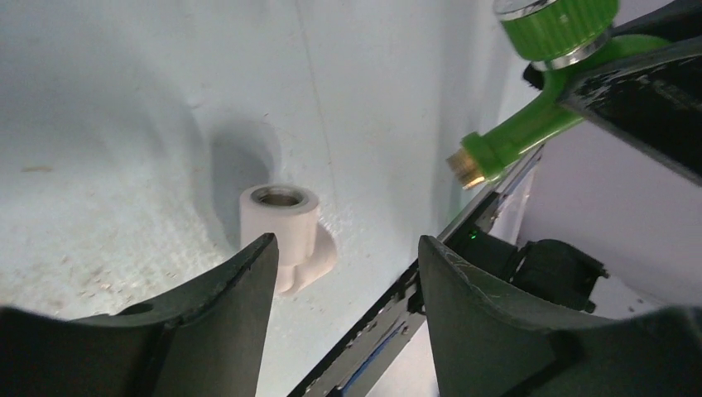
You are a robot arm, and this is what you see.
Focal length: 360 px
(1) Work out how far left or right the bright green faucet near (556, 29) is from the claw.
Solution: Should be 7.5 centimeters to the right.
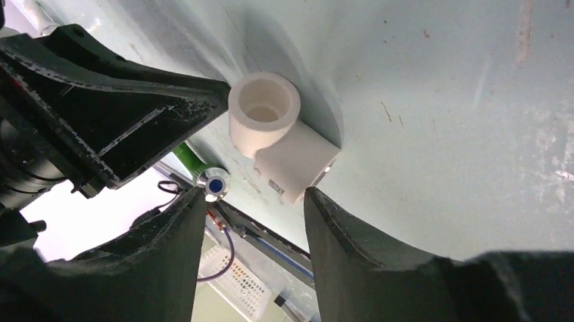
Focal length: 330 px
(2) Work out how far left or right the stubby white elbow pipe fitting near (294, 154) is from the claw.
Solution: Should be 1.9 centimeters to the right.
